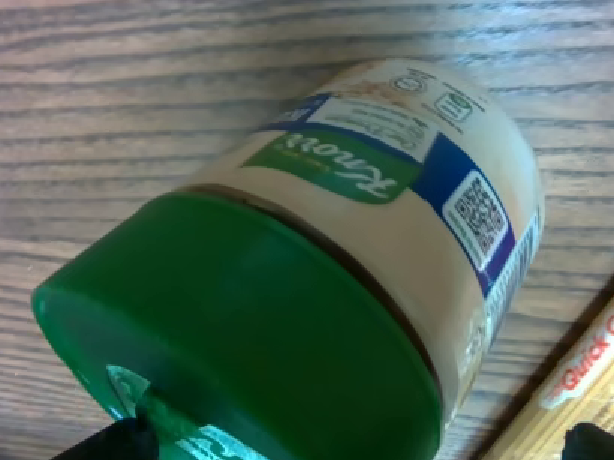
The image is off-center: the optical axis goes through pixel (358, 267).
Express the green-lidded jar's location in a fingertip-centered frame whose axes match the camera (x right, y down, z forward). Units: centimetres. [-1.1, -2.8, -2.4]
